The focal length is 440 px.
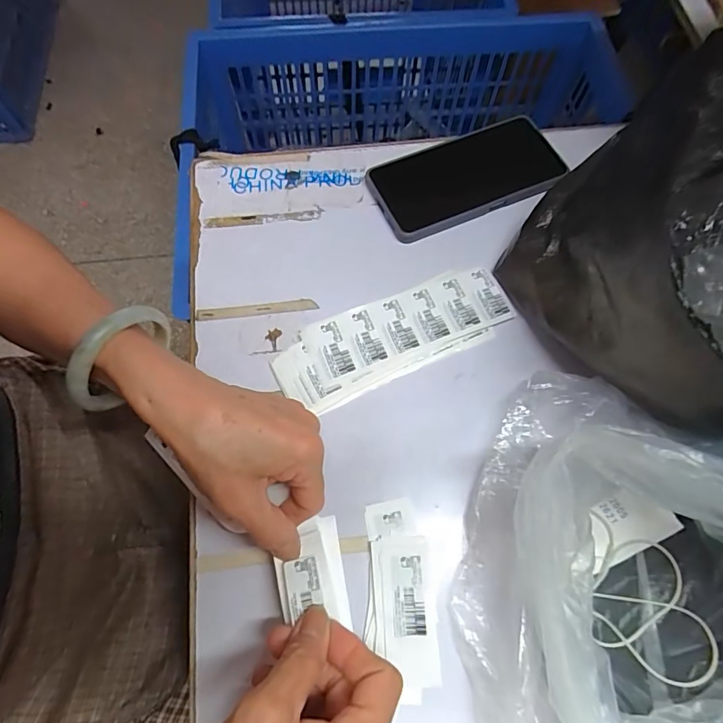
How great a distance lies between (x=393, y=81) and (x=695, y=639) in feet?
3.604

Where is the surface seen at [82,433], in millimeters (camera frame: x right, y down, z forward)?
(-204, 53, 326)

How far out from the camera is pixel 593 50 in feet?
3.081

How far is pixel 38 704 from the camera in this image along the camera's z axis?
0.264 meters

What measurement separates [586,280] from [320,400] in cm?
19.1

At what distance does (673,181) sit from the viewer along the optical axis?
20.5cm

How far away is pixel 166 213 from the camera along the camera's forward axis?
4.173 ft

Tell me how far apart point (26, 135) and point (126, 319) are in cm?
151.7

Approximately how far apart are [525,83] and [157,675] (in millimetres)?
1208

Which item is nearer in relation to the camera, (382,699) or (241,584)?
(382,699)

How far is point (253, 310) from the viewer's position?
345 millimetres

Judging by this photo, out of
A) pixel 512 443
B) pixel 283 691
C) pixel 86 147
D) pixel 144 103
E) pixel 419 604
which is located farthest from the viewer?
pixel 144 103

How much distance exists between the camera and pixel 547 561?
0.727 ft

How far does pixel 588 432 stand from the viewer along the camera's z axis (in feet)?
0.725

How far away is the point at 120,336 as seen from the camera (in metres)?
0.246

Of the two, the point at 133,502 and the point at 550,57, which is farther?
the point at 550,57

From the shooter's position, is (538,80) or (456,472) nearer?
(456,472)

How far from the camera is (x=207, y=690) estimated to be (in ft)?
0.843

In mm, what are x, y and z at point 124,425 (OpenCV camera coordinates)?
(-193, 52, 363)

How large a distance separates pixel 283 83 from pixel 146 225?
22.54 inches

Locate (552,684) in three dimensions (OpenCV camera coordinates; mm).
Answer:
(96, 162, 223)

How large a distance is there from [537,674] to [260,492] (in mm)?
179

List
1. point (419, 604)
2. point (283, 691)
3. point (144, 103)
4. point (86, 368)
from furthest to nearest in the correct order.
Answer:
point (144, 103) → point (419, 604) → point (86, 368) → point (283, 691)
